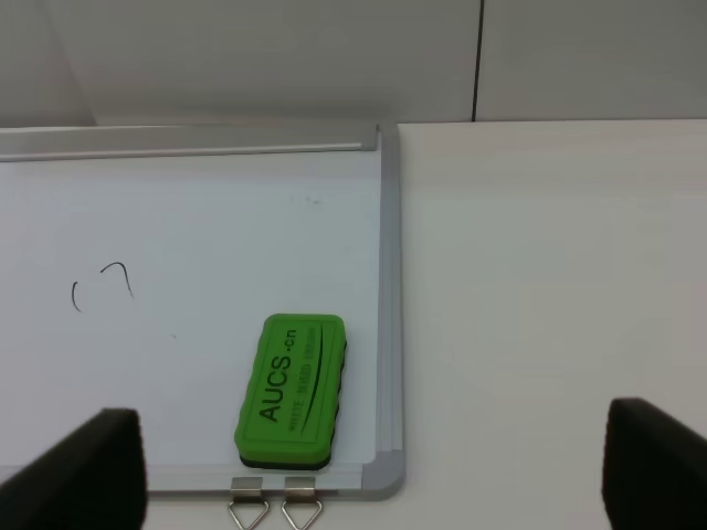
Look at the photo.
(1) What is the remaining forward travel for the fingers to reach the eraser?
Solution: 0.263 meters
(2) Work out how far left or right the eraser is from the claw.
Solution: 0.034 meters to the left
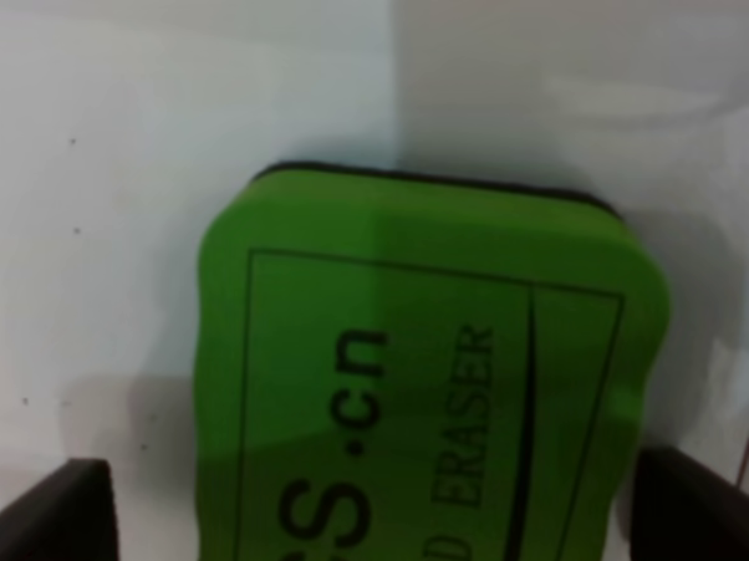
(3) What is the remaining forward travel for the fingers to reach the glossy white whiteboard near (115, 188)?
Solution: 0.021 meters
(4) Work out how far left or right the glossy white whiteboard near (115, 188) is from the claw.
Solution: 0.040 meters to the left
